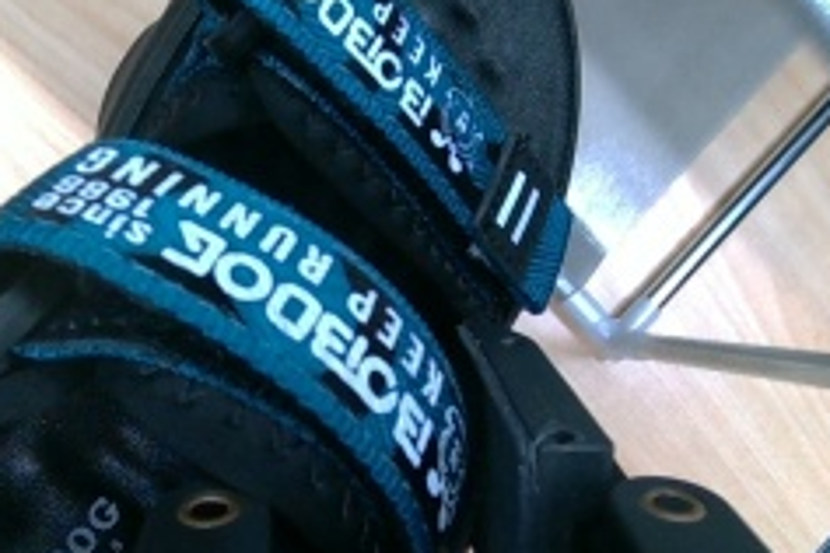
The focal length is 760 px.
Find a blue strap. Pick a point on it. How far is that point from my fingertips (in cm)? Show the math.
Where the fingertips would meet: pixel (395, 373), depth ≈ 11.2 cm
Blue strap: pixel (131, 215), depth ≈ 7.2 cm
Ahead = object depth - fingertip depth = 7.2 - 11.2 = -4.0 cm
Right of the fingertips ≈ -2.8 cm
Down from the fingertips ≈ -1.7 cm
Straight-line distance = sqrt(ahead^2 + right^2 + down^2) = sqrt((-4.0)^2 + (-2.8)^2 + (-1.7)^2) = 5.2 cm
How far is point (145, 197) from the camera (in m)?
0.073
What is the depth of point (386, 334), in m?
0.078
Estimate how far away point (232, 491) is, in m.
0.072
